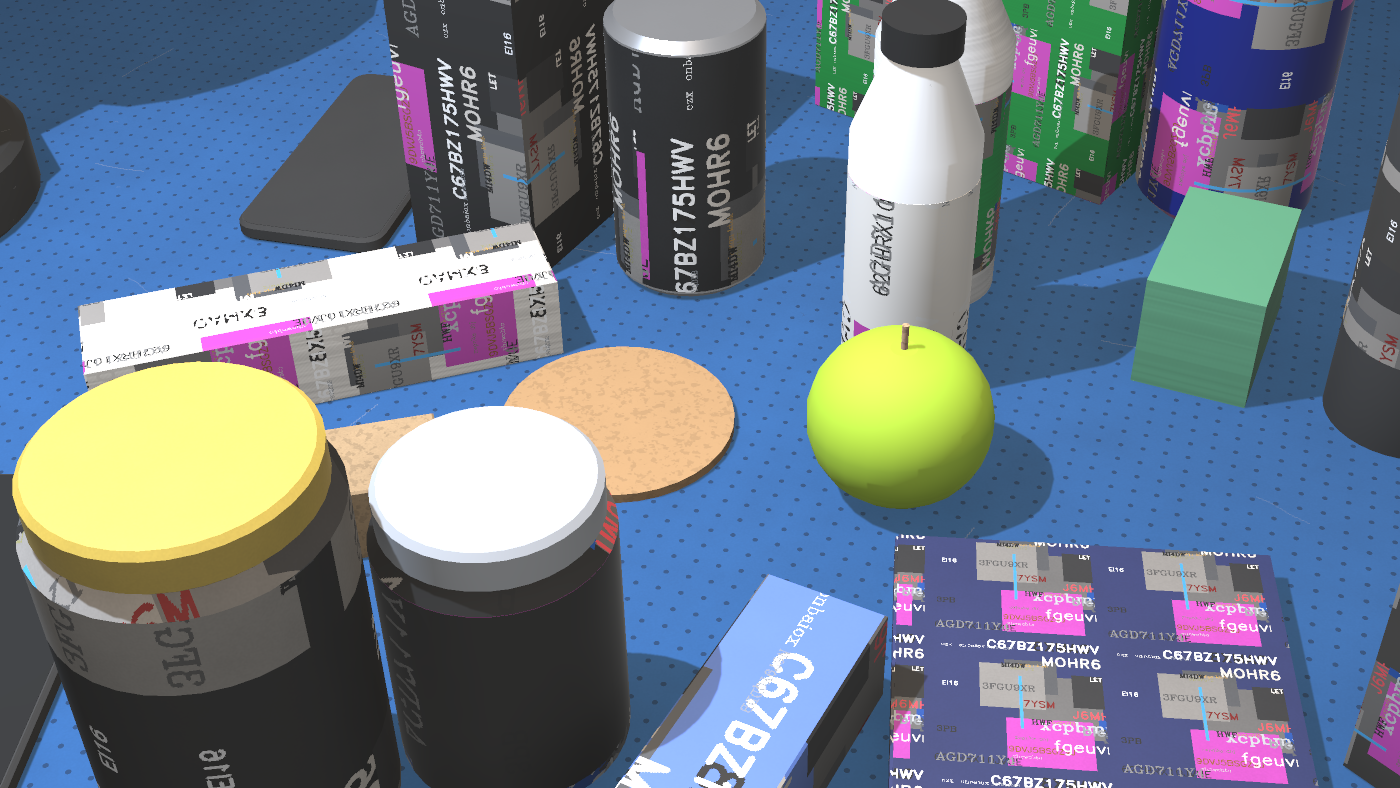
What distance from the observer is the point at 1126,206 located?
0.828 m

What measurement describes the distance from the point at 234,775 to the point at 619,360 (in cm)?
28.7

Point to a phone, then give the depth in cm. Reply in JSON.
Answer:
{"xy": [340, 177], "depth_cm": 84.5}

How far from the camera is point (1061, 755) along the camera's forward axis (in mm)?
563

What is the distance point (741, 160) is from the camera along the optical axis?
742 mm

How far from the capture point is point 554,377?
28.72 inches

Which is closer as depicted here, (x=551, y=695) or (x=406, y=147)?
(x=551, y=695)

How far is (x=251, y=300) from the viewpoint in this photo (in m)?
0.718

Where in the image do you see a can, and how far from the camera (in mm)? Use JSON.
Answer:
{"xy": [687, 141], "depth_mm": 726}

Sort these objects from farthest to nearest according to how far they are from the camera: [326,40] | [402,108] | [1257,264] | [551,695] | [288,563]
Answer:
[326,40] → [402,108] → [1257,264] → [551,695] → [288,563]

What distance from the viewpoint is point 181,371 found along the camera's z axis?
504 mm

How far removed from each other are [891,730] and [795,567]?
0.090 metres

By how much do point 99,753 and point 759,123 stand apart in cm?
37.4

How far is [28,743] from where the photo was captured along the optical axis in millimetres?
581

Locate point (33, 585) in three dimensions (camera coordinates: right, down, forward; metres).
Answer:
(-0.173, 0.050, 0.467)

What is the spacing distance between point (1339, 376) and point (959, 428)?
16.7cm

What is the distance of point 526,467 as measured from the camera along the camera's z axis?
52.2cm

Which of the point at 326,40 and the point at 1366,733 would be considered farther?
the point at 326,40

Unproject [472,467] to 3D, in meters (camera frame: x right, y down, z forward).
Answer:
(-0.066, 0.021, 0.523)
